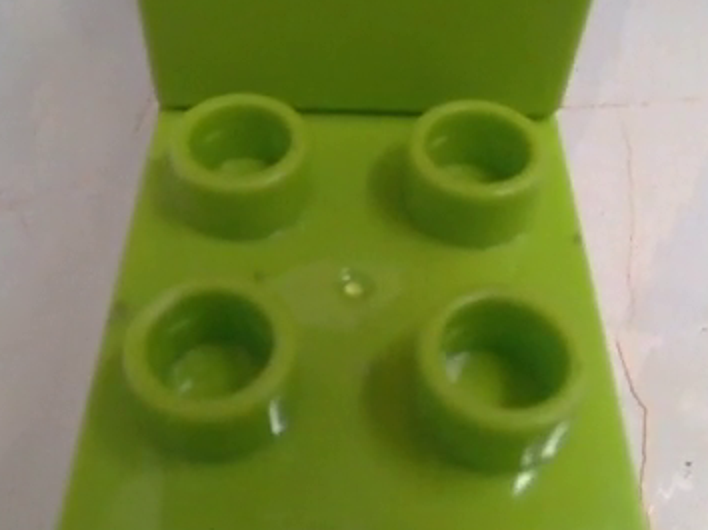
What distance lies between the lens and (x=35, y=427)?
156 millimetres

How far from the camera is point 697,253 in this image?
189mm

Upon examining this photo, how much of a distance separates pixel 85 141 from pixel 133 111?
1.6cm

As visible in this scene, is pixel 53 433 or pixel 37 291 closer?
pixel 53 433

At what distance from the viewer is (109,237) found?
0.185m

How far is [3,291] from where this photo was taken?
0.575ft

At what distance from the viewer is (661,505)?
0.151 m

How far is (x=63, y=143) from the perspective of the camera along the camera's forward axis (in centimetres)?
20.4

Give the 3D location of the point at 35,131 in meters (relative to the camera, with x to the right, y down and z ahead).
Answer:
(-0.086, -0.036, 0.206)

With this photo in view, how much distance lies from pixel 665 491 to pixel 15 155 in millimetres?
171

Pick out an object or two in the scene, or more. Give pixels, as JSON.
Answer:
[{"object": "long lime green lego brick", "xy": [359, 439]}]

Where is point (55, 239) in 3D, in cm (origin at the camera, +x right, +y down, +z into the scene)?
(-7.1, -0.6, 18.5)

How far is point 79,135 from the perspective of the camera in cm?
20.6

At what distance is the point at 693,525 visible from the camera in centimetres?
14.9

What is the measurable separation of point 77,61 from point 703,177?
17.5cm

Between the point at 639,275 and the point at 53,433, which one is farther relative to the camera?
the point at 639,275
